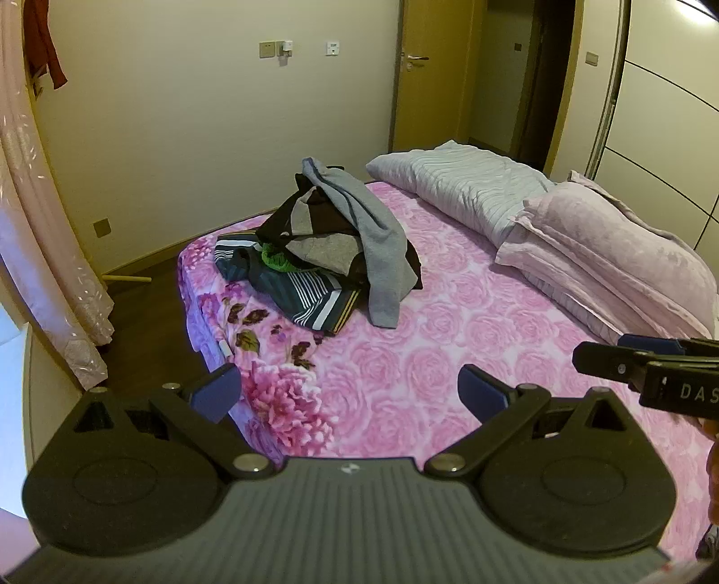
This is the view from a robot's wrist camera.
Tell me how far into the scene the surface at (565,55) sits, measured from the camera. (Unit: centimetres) 238.6 centimetres
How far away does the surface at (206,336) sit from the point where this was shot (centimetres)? 76.4 centimetres
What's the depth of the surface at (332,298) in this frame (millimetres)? 746 millimetres
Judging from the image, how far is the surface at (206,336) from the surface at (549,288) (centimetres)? 92.9 centimetres
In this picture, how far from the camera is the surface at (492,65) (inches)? 113.7 inches
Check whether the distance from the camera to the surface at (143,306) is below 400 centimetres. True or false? true
